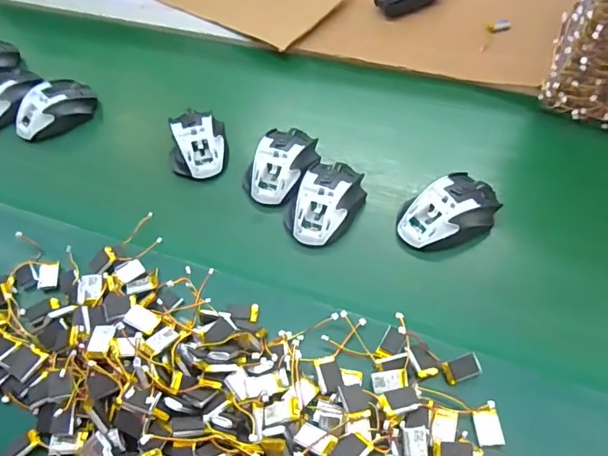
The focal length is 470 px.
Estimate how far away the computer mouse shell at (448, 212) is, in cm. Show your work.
Edges: (396, 236), (494, 190)
True size ≈ 11.7 cm
Size in the image = sqrt((494 - 396)^2 + (236 - 190)^2) = 108 px
Depth = focal length * true size / size in the image = 470 * 11.7 / 108 = 50.9 cm
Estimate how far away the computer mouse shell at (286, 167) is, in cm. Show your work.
Edges: (303, 132), (251, 200)
True size ≈ 10.3 cm
Size in the image = sqrt((303 - 251)^2 + (200 - 132)^2) = 86 px
Depth = focal length * true size / size in the image = 470 * 10.3 / 86 = 56.3 cm
